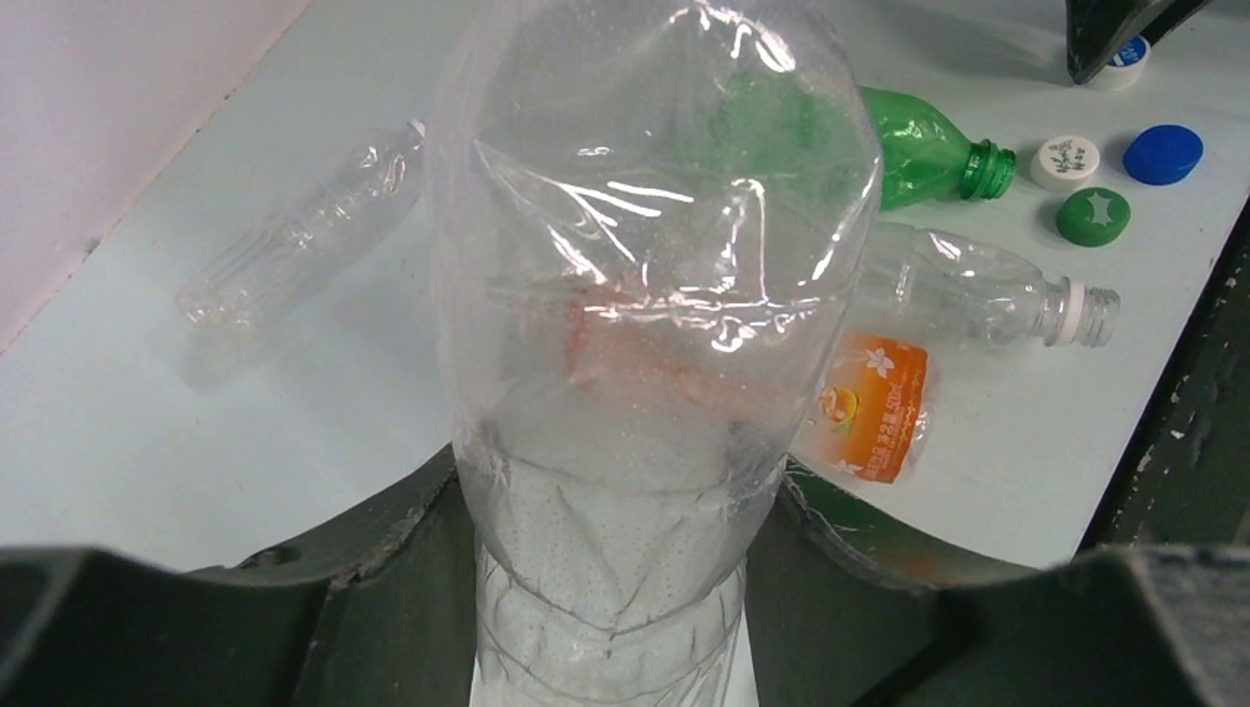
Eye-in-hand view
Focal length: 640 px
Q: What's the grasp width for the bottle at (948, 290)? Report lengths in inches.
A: 1.9 inches
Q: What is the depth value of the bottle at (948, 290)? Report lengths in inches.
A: 11.6 inches
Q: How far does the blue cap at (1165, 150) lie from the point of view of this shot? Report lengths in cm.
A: 32.4 centimeters
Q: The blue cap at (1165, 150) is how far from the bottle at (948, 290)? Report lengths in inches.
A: 6.0 inches
